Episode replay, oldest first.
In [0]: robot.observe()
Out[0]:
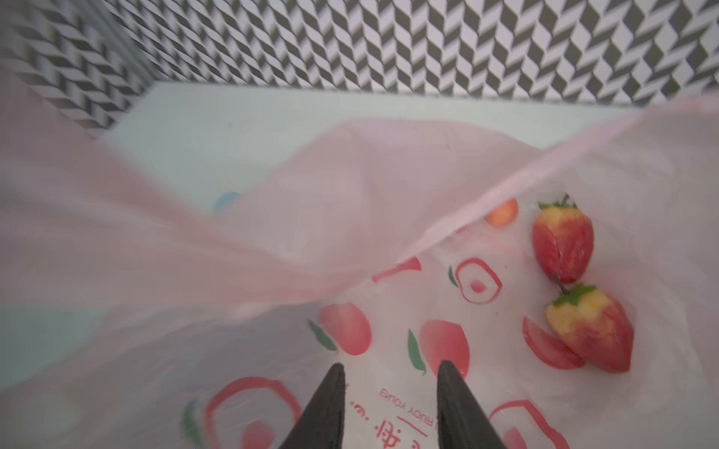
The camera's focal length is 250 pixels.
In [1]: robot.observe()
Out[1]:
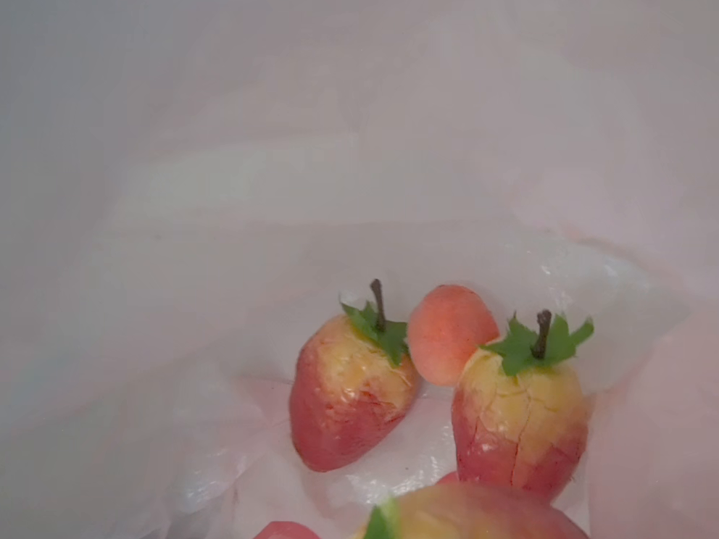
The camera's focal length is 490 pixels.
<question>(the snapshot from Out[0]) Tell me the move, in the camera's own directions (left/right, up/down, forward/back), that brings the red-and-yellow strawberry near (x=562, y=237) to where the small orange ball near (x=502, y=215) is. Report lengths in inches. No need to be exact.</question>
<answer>1in left, 1in up, 2in forward.</answer>
